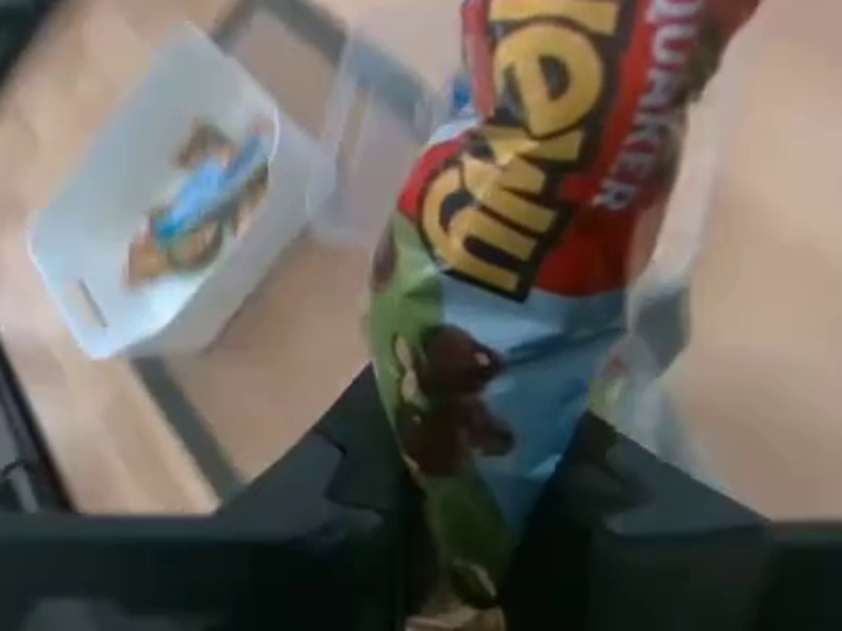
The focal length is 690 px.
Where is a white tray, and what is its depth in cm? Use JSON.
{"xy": [140, 142], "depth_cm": 50.0}
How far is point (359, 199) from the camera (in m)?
0.460
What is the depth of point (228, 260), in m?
0.438
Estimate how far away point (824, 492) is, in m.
0.309
